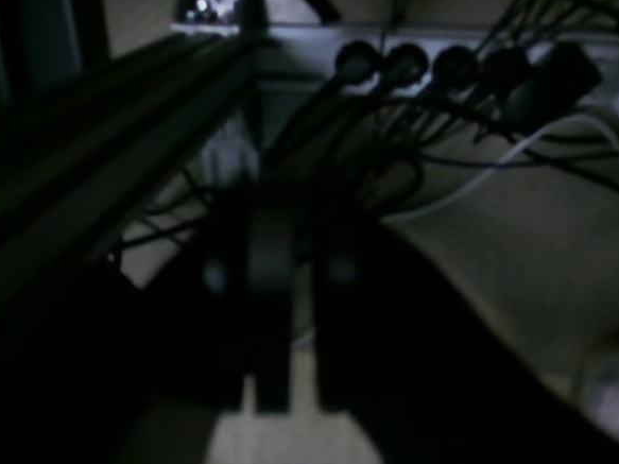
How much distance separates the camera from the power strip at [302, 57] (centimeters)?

About 35.1 centimeters

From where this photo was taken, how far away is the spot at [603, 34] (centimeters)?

About 32.9 centimeters

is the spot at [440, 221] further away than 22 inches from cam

Nope

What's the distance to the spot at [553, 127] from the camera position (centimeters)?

About 35.7 centimeters

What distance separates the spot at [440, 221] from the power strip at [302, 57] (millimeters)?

About 141 millimeters

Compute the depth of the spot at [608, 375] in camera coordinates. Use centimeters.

About 40.3 centimeters

